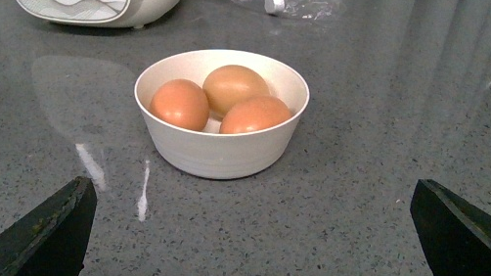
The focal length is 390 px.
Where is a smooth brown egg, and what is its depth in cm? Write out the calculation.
Location: (230, 84)
Opposite edges: (208, 98), (258, 74)
Size in the image = sqrt((258 - 208)**2 + (98 - 74)**2) = 55 px
Physical size ~ 4.1 cm
Depth = focal length * physical size / size in the image = 390 * 4.1 / 55 = 29.1 cm
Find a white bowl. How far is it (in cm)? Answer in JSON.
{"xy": [208, 155], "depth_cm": 23.1}
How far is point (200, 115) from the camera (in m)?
0.27
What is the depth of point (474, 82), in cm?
38.2
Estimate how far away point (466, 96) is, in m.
0.36
